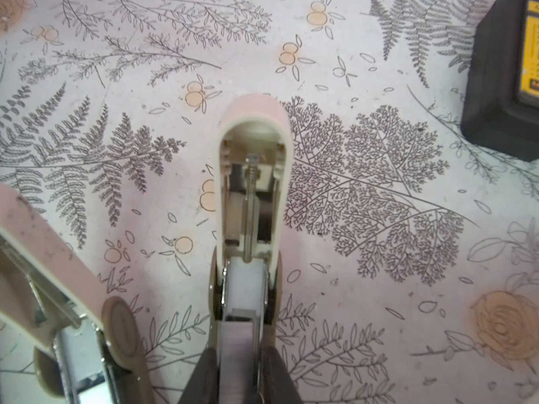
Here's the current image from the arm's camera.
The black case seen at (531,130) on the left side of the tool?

No.

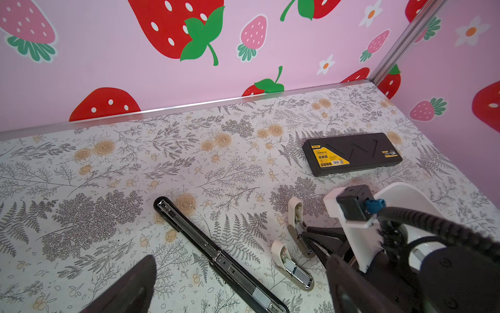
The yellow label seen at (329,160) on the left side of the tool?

No.

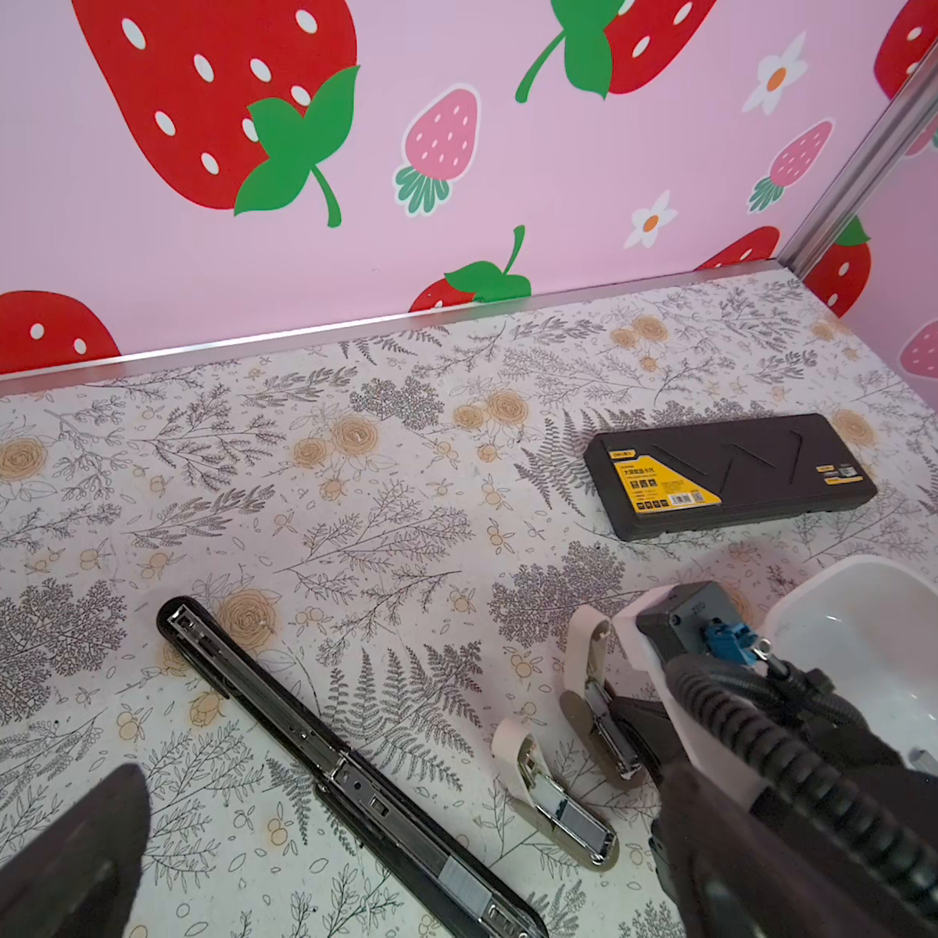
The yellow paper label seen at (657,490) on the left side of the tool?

No.

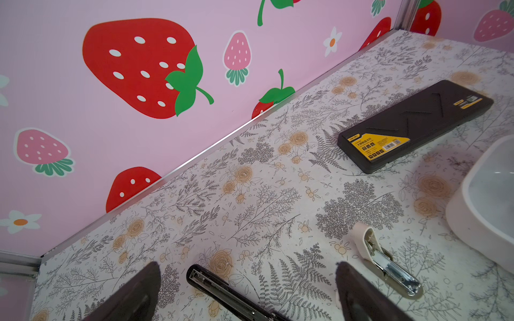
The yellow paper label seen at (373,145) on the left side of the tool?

No.

